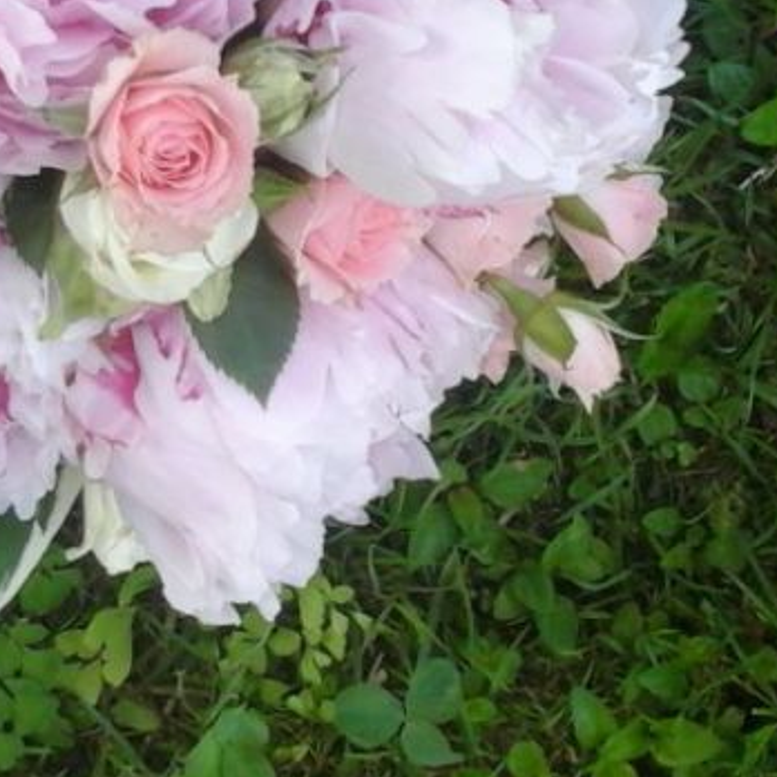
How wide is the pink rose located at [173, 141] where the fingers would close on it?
About 4.1 cm across.
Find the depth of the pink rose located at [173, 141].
Its depth is about 50.2 cm.
